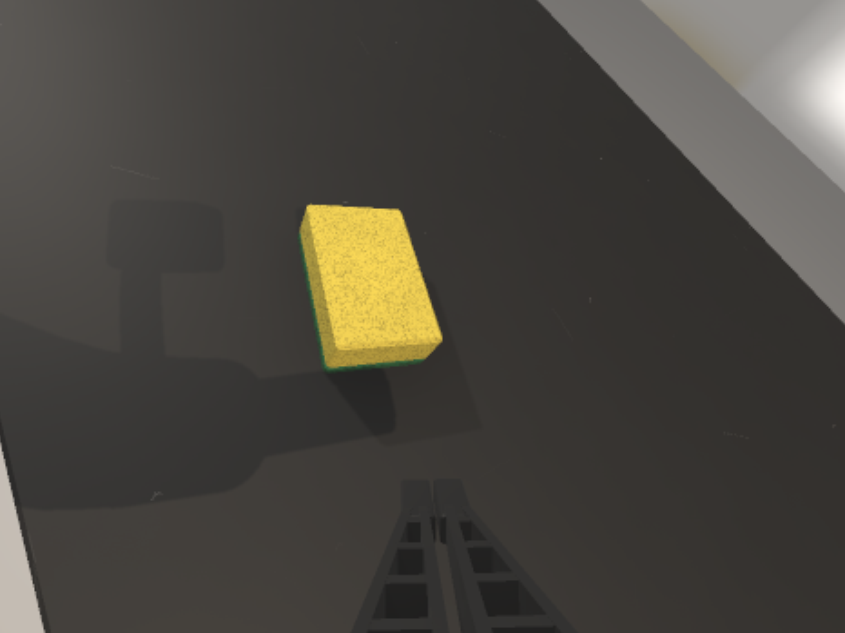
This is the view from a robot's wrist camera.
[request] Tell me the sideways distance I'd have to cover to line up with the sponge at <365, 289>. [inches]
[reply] About 1.1 inches to the left, I think.
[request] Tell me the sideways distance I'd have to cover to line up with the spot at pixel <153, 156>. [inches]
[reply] About 6.0 inches to the left, I think.
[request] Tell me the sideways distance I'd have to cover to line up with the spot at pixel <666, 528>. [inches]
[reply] About 5.6 inches to the right, I think.
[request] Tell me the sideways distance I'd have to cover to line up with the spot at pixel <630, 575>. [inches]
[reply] About 4.3 inches to the right, I think.
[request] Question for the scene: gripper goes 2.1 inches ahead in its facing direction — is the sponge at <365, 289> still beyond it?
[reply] Yes
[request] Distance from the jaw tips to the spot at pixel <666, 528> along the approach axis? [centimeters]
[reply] That'd be 10.9 centimeters.
